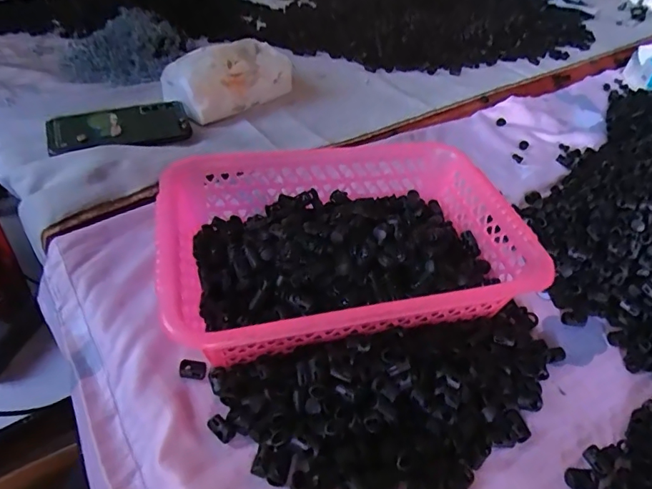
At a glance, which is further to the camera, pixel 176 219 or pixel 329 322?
pixel 176 219

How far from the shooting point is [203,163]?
17.92 inches

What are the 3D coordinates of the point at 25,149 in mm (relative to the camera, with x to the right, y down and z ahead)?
(-328, -104, 538)

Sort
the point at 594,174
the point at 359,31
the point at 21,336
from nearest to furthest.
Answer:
the point at 594,174, the point at 21,336, the point at 359,31

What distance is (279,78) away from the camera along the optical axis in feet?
2.26

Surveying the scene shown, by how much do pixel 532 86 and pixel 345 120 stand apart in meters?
0.38

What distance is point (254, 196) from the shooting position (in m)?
0.49

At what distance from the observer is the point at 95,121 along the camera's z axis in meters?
0.58

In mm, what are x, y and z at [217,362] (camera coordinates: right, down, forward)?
(-82, 90, 369)

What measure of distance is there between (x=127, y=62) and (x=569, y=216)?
60.9 cm

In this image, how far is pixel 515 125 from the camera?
711mm

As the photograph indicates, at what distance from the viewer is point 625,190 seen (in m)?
0.52

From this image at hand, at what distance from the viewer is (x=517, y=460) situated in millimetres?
342

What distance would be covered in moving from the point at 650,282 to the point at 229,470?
403 millimetres

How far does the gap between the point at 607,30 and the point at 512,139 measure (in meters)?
0.69

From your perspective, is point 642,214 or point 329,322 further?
point 642,214

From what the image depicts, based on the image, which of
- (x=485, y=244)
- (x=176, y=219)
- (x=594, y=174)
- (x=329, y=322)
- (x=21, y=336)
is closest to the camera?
(x=329, y=322)

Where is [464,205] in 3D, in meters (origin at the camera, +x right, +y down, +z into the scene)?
(0.140, -0.039, 0.487)

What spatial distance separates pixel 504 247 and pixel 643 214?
170 millimetres

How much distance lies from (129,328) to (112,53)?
459 mm

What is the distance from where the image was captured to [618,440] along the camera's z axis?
0.36 metres

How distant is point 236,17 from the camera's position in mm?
903

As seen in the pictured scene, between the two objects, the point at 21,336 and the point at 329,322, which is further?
the point at 21,336
